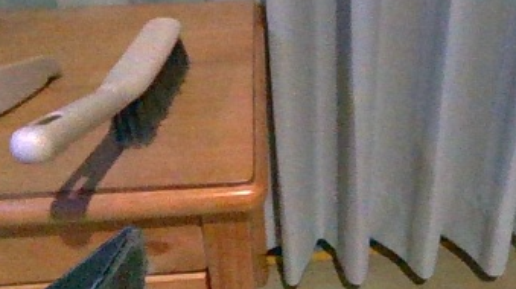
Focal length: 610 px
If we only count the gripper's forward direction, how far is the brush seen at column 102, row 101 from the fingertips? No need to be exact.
The brush seen at column 102, row 101: 12 inches.
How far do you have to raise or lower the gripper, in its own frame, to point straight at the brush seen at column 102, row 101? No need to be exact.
Move 5 inches down.
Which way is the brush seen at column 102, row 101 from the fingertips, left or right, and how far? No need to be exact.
It comes to 7 inches left.
